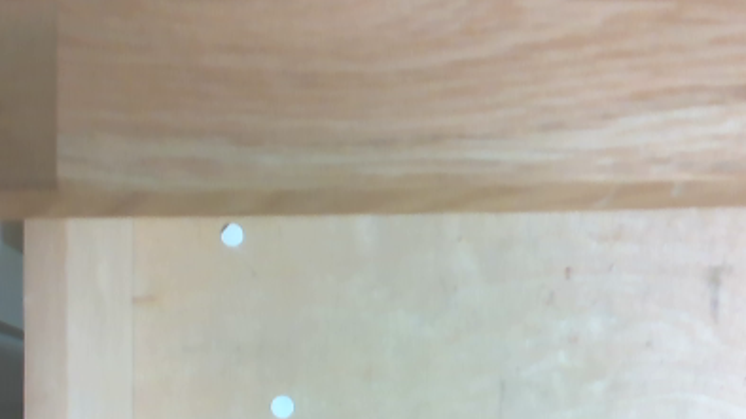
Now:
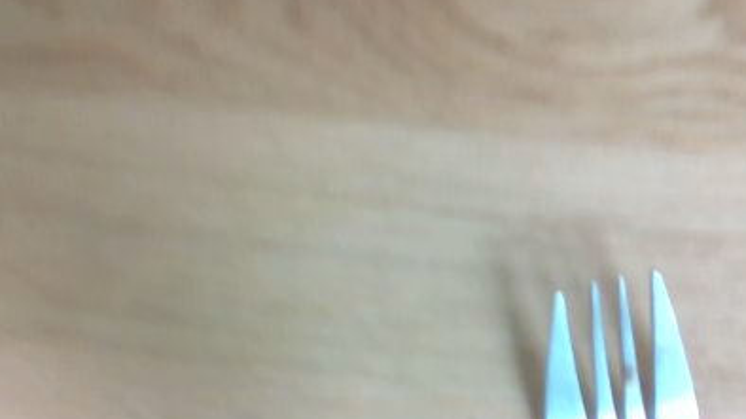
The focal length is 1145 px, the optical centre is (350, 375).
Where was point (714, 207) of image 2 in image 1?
out of view
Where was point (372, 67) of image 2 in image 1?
out of view
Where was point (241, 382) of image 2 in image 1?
out of view
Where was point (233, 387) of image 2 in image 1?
out of view
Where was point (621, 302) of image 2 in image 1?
out of view
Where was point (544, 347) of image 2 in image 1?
out of view
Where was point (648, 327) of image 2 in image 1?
out of view
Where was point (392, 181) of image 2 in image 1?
out of view
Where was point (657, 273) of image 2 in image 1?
out of view
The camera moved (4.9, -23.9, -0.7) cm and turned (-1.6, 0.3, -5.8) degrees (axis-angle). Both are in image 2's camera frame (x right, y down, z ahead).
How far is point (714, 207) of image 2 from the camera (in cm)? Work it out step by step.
Match in image 1: out of view, so can't triangulate
Depth ≈ 22.0 cm
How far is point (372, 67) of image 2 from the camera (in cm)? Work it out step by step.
Match in image 1: out of view, so can't triangulate
Depth ≈ 22.2 cm
